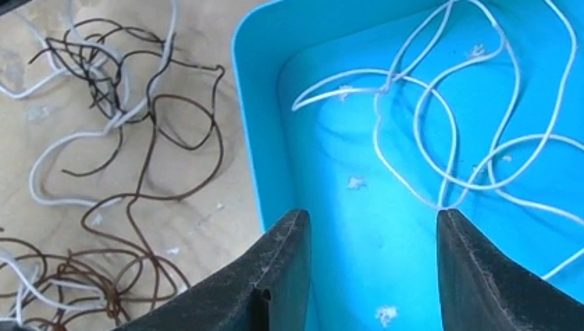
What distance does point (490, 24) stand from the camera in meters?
0.299

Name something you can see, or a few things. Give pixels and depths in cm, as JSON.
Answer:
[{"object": "turquoise tray", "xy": [255, 93], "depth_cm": 30.2}]

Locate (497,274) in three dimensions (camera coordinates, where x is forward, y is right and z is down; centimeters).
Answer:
(9.5, 3.4, 1.8)

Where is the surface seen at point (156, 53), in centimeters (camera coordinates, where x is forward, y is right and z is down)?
(38.0, -8.0, -6.8)

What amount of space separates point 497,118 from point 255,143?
0.388ft

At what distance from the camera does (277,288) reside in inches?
3.89

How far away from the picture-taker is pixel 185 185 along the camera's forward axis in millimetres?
352

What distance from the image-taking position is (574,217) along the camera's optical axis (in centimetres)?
26.2

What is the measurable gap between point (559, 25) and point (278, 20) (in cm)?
14.0

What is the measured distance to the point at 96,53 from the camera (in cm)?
39.8

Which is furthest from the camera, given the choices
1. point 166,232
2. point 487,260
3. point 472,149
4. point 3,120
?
point 3,120

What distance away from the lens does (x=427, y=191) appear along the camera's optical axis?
0.294 meters

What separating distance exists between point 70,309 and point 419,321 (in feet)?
0.653

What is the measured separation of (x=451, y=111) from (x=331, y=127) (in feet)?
0.210

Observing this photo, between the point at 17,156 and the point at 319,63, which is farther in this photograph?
the point at 17,156

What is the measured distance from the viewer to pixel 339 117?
1.052 feet

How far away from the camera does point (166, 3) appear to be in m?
0.386

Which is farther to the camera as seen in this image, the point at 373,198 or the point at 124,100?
the point at 124,100
